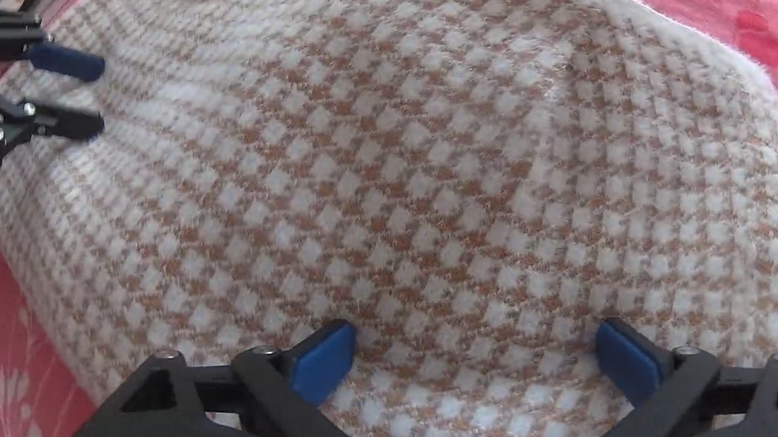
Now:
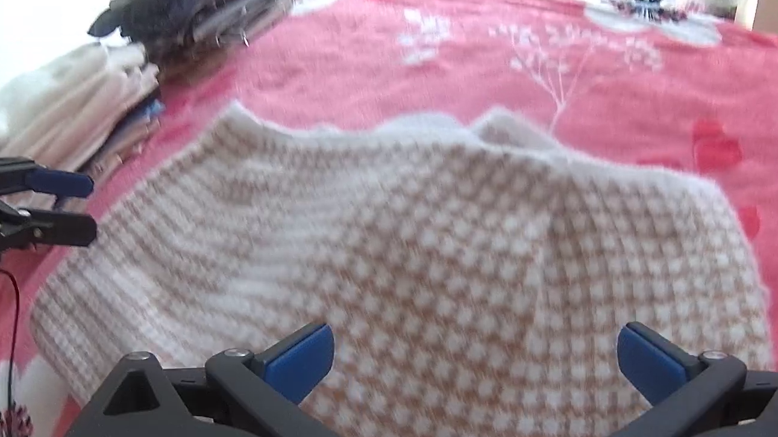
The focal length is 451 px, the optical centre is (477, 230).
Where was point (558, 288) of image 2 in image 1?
[568, 138]
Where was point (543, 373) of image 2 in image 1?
[530, 246]
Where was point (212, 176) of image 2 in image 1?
out of view
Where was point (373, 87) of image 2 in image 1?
out of view
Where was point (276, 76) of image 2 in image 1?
out of view
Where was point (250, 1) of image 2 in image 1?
out of view
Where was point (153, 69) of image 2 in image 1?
out of view
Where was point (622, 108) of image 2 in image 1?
out of view
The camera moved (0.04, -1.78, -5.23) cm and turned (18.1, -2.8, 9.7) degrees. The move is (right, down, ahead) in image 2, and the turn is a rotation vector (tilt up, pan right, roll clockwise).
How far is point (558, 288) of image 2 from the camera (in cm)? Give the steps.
Match in image 1: (568, 138)
Lens distortion: small
Corrected for the turn = (568, 138) rotated by (-18.1, 2.8, -9.7) degrees = (585, 265)
Disparity in x = 585 - 558 = 27 px
Pixels from centre = 585 - 477 = 108 px
Depth = (focal length · move right - pixels from centre · move ahead) / disparity = (451 · 0.04 - 108 · (-5.23)) / 27 = (18.04 - (-564.84)) / 27 = 582.88 / 27 = 21.6 cm
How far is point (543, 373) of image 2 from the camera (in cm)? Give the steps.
Match in image 1: (530, 246)
Lens distortion: small
Corrected for the turn = (530, 246) rotated by (-18.1, 2.8, -9.7) degrees = (571, 383)
Disparity in x = 571 - 543 = 28 px
Pixels from centre = 571 - 477 = 94 px
Depth = (focal length · move right - pixels from centre · move ahead) / disparity = (451 · 0.04 - 94 · (-5.23)) / 28 = (18.04 - (-491.62)) / 28 = 509.66 / 28 = 18.2 cm
